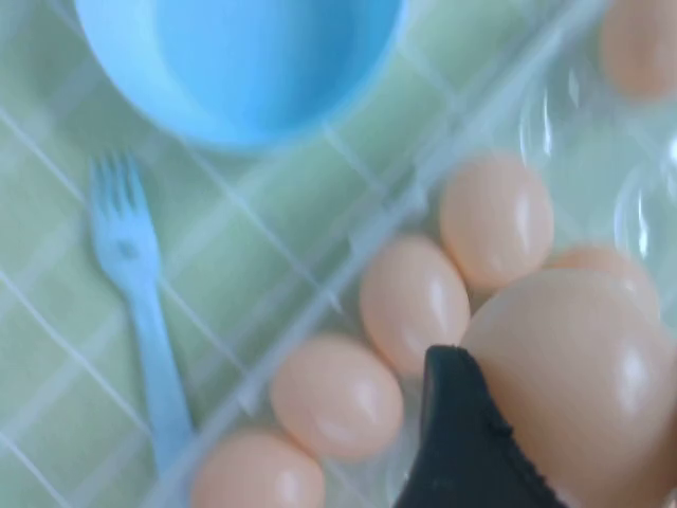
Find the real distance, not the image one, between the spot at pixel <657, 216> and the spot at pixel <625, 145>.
Around 34 millimeters.
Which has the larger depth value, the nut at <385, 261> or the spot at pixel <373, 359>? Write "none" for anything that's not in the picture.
none
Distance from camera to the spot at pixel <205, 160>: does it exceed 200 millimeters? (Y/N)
Y
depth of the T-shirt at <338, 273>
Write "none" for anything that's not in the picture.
none
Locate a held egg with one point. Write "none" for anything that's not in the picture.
<577, 381>
